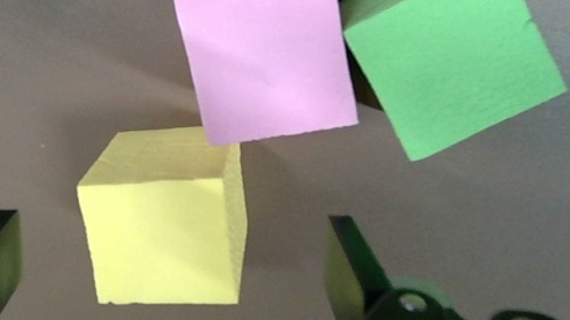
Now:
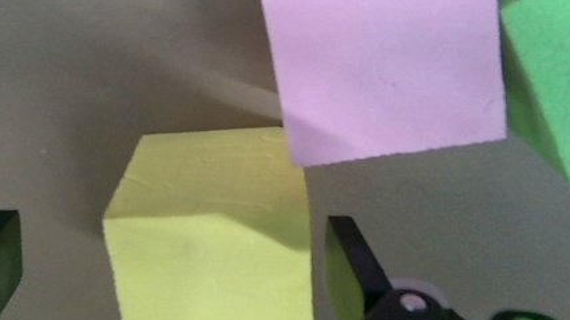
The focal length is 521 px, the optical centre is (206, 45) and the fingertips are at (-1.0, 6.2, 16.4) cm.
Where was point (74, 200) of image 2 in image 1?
[64, 182]
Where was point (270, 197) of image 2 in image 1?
[199, 171]
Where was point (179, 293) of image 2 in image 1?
[134, 244]
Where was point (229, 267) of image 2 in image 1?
[169, 223]
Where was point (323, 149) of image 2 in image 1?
[229, 132]
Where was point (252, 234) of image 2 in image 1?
[184, 198]
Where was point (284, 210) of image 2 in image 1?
[207, 180]
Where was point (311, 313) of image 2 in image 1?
[230, 260]
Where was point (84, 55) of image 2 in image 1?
[73, 70]
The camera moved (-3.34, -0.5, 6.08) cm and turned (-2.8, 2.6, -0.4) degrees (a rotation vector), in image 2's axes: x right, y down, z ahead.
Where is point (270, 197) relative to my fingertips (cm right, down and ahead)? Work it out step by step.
Match in image 1: (199, 171)
Lens distortion: small
Corrected for the turn = (199, 171) rotated by (2.8, -2.6, 0.4) degrees = (175, 144)
Parallax in x = 175 - 270 = -95 px
Pixels from centre = 175 - 206 = -31 px
Depth = (focal length * move right - pixels from centre * move ahead) / parallax = (521 * (-3.34) - (-31) * 6.08) / (-95) = (-1740.14 - (-188.48)) / (-95) = -1551.66 / (-95) = 16.3 cm
Right of the camera = (x - centre x) * depth / focal length = (270 - 206) * 16.3 / 521 = 2.0 cm
Down from the camera = (y - centre y) * depth / focal length = (197 - 45) * 16.3 / 521 = 4.8 cm
From the fingertips = (right, down, depth) - fingertips = (2.0, 4.8, 16.3) - (-1.0, 6.2, 16.4) = (3.0, -1.4, -0.1) cm
Is that point where the fingertips would close? maybe
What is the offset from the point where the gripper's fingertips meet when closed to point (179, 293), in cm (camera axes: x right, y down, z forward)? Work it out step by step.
Match in image 1: (134, 244)
Lens distortion: small
Corrected for the turn = (134, 244) rotated by (2.8, -2.6, 0.4) degrees = (110, 216)
Parallax in y = 216 - 293 = -77 px
Pixels from centre = 216 - 45 = 171 px
Depth = (focal length * move down - pixels from centre * move ahead) / parallax = (521 * (-0.5) - 171 * 6.08) / (-77) = (-260.5 - 1039.68) / (-77) = -1300.18 / (-77) = 16.9 cm
Right of the camera = (x - centre x) * depth / focal length = (179 - 206) * 16.9 / 521 = -0.9 cm
Down from the camera = (y - centre y) * depth / focal length = (293 - 45) * 16.9 / 521 = 8.0 cm
From the fingertips = (right, down, depth) - fingertips = (-0.9, 8.0, 16.9) - (-1.0, 6.2, 16.4) = (0.1, 1.8, 0.5) cm
Is that point where the fingertips would close? no
